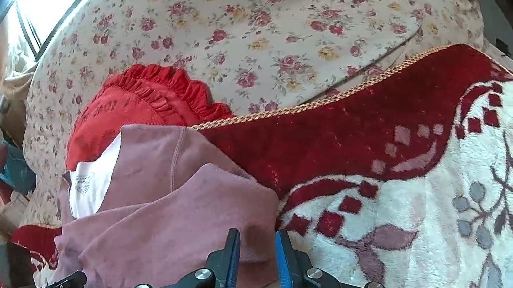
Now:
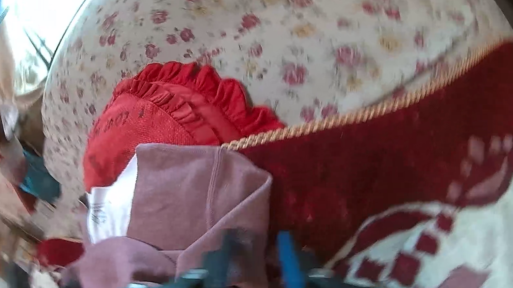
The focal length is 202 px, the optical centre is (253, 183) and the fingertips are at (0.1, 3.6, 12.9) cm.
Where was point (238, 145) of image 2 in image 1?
[197, 128]
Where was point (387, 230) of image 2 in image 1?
[314, 194]
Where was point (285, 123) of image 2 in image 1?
[236, 115]
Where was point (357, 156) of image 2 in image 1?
[290, 138]
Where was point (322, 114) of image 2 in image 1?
[265, 110]
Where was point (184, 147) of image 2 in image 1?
[158, 126]
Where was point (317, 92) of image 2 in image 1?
[262, 93]
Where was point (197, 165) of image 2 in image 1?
[167, 138]
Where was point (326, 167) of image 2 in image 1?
[264, 145]
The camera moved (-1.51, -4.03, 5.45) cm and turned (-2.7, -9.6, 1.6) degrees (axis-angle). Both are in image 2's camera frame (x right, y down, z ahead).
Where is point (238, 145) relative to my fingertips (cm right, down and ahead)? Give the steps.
In image 1: (197, 128)
Lens distortion: too large to triangulate
Depth by eye ≈ 17.2 cm
Right of the camera = (x - centre x) × depth / focal length = (238 - 253) × 17.2 / 202 = -1.3 cm
Down from the camera = (y - centre y) × depth / focal length = (145 - 183) × 17.2 / 202 = -3.2 cm
Offset = (right, down, depth) - fingertips = (-1.3, -3.2, 17.2) - (0.1, 3.6, 12.9) = (-1.4, -6.8, 4.3) cm
Between the fingers? no
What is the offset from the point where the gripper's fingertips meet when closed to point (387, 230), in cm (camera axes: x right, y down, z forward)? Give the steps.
In image 1: (314, 194)
Lens distortion: too large to triangulate
Depth by eye ≈ 14.2 cm
Right of the camera ≈ 11.5 cm
Down from the camera ≈ 4.0 cm
Offset = (right, down, depth) - fingertips = (11.5, 4.0, 14.2) - (0.1, 3.6, 12.9) = (11.4, 0.4, 1.3) cm
Between the fingers? no
